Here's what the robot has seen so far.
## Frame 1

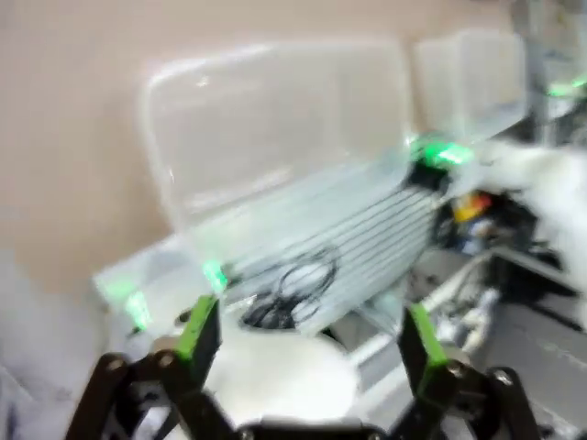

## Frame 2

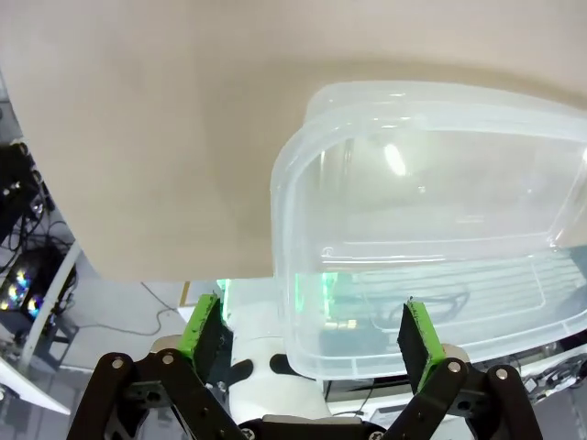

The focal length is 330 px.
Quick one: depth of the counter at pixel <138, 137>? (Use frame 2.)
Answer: 21.2 cm.
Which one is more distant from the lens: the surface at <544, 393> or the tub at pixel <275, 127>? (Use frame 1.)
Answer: The surface at <544, 393>.
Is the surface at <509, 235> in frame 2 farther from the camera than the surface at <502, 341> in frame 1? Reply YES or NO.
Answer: NO.
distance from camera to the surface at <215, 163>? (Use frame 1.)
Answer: 41.3 cm.
